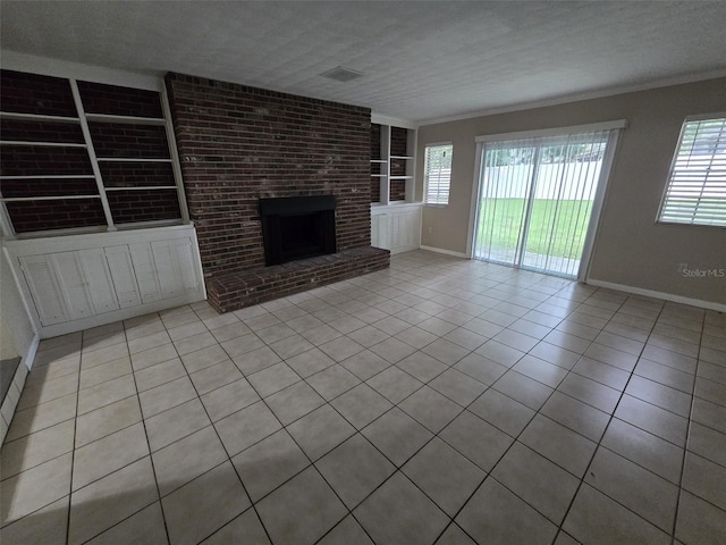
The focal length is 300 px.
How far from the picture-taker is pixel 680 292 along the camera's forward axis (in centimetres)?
353

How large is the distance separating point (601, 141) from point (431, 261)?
9.34 ft

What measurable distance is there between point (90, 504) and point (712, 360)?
4.39 metres

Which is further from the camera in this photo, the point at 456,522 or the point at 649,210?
the point at 649,210

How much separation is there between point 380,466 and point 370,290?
262 cm

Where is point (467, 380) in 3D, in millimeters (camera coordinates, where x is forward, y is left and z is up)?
(2266, -796, -822)

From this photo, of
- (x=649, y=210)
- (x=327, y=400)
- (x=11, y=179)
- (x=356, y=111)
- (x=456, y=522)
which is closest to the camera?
(x=456, y=522)

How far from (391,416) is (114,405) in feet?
6.26

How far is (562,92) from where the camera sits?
371 cm

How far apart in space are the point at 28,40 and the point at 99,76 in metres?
0.59

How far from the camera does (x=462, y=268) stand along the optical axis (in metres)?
5.03

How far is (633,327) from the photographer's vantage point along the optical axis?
3.04 metres

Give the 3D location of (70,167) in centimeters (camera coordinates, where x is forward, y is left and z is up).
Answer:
(299, 293, 105)

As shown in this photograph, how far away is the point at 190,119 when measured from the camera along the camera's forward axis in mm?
3186

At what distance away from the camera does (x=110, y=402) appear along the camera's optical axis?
2088 millimetres

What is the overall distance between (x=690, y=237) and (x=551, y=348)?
92.4 inches

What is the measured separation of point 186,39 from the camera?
2.29m

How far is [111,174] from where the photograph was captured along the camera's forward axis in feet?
10.5

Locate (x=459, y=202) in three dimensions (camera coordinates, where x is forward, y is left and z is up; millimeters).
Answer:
(5484, -1781, 1281)

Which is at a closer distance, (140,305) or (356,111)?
(140,305)

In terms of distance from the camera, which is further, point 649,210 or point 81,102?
point 649,210

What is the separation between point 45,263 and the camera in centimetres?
277

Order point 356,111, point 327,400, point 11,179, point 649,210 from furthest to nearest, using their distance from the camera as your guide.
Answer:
point 356,111 → point 649,210 → point 11,179 → point 327,400
